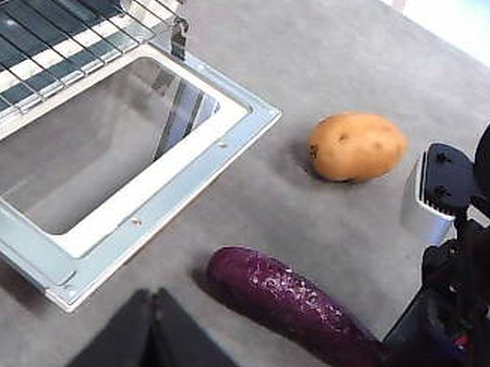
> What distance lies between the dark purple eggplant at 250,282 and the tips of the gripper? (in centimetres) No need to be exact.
36 cm
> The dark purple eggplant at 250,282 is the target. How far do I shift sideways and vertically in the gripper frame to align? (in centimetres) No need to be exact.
7 cm to the right / 17 cm down
